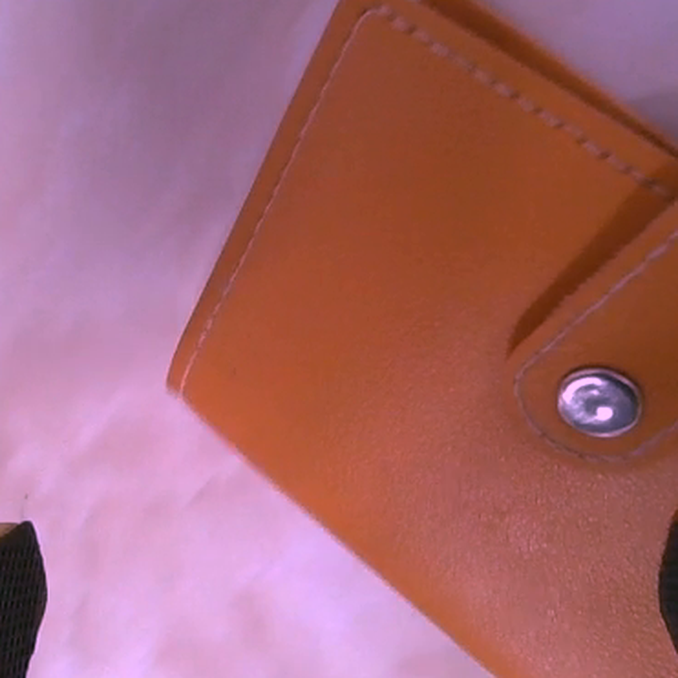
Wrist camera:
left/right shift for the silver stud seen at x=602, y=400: 3 centimetres to the right.
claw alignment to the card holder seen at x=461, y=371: 1 centimetre to the right, 2 centimetres up.
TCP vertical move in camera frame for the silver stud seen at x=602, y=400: Up.
